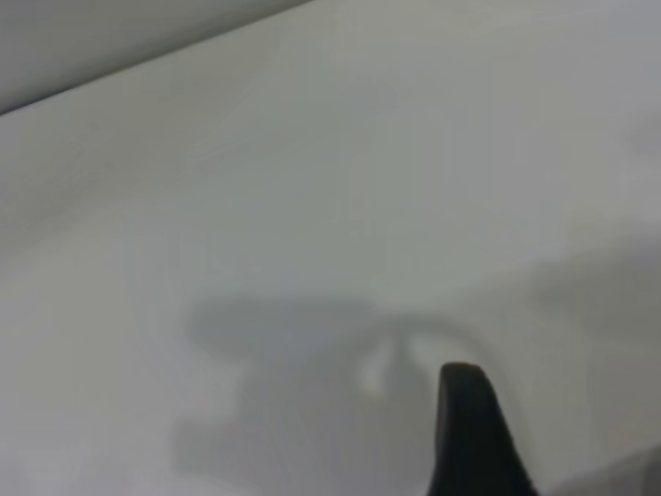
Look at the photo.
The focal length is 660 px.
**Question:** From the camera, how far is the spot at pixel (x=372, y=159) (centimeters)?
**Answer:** 37.3 cm

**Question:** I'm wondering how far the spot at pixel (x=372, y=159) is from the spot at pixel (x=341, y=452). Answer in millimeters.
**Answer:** 159 mm

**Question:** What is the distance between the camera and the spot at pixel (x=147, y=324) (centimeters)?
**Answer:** 35.8 cm

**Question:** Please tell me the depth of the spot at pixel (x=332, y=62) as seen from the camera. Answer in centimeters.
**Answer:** 38.6 cm

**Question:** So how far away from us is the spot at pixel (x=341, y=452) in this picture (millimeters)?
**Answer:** 342 mm

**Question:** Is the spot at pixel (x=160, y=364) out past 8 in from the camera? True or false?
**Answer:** True

